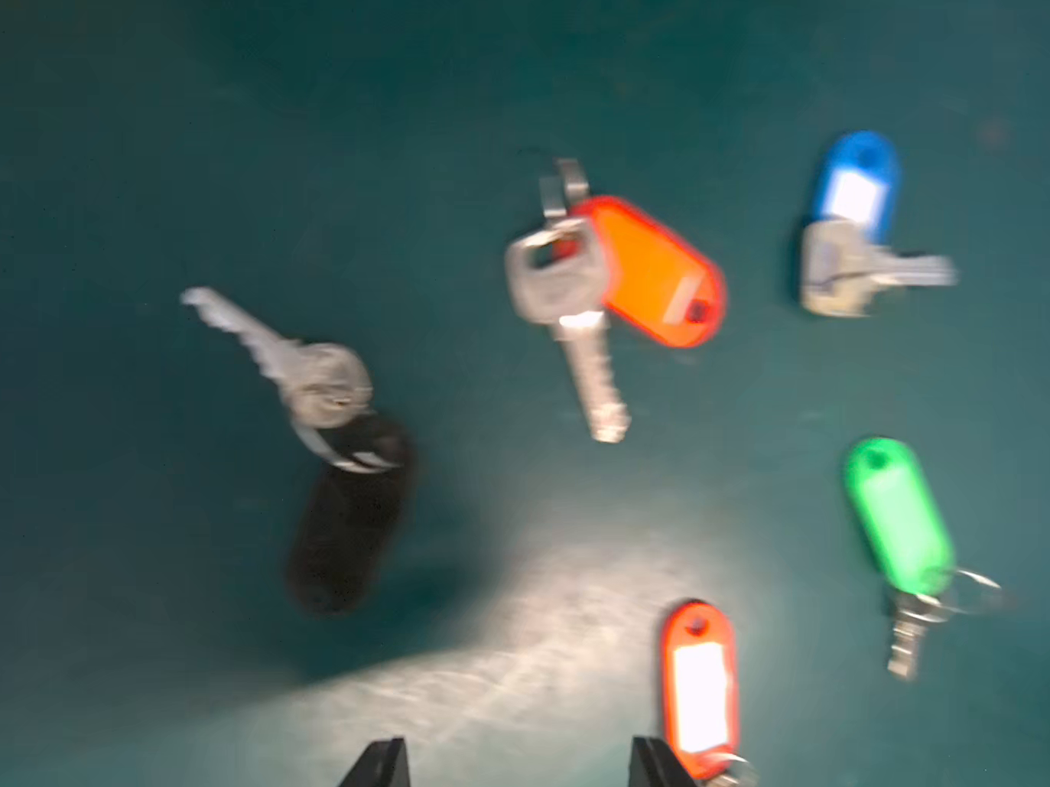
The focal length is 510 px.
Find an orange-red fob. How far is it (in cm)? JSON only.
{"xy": [654, 273], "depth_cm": 13.2}
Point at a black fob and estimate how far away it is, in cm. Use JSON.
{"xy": [349, 510], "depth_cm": 12.4}
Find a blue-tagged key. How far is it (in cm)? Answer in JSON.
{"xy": [853, 192], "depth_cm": 14.2}
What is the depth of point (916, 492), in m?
0.156
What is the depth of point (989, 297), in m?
0.160
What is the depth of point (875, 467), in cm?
15.4
